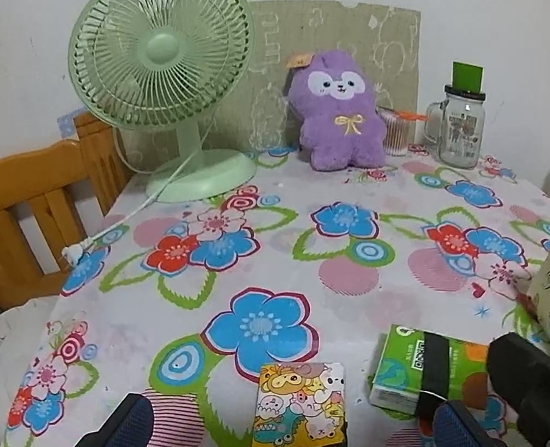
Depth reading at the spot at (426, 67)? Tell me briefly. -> The distance between the lens and the spot at (426, 67) is 569 millimetres.
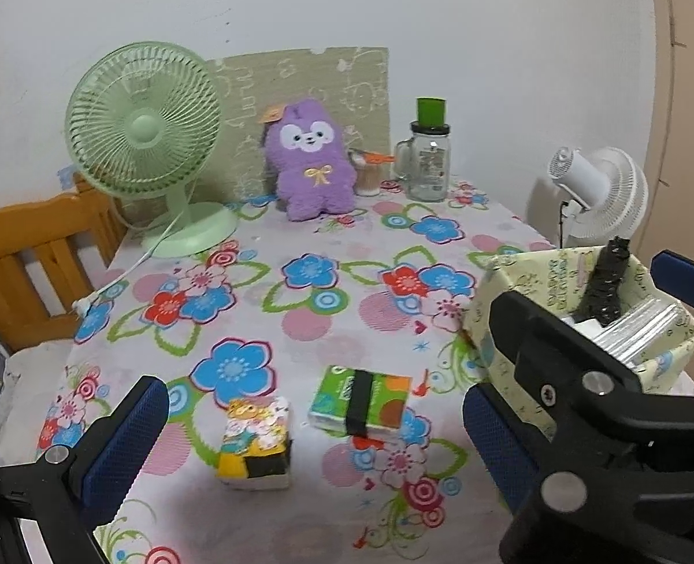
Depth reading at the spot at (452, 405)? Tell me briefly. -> The distance between the lens and the spot at (452, 405) is 289 millimetres.
